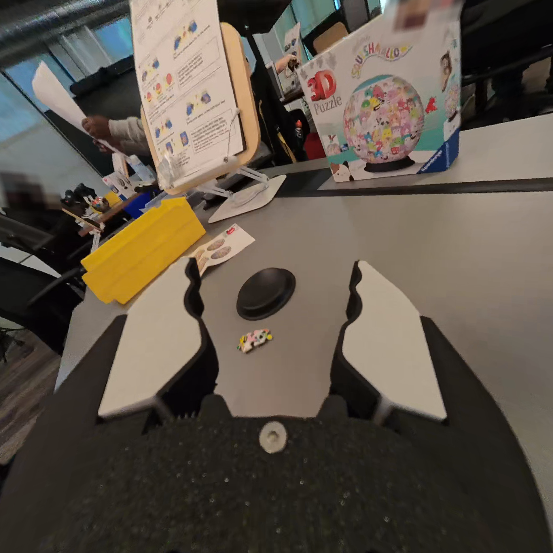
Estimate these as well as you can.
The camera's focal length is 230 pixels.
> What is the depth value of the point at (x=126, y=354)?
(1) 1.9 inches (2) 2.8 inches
2
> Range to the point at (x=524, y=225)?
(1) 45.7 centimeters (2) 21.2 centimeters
2
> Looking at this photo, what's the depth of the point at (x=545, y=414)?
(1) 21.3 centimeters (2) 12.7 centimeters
2
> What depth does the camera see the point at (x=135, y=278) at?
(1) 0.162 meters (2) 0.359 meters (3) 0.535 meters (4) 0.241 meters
3
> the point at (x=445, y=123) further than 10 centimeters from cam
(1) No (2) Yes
2
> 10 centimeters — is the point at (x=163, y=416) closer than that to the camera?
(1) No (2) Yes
2
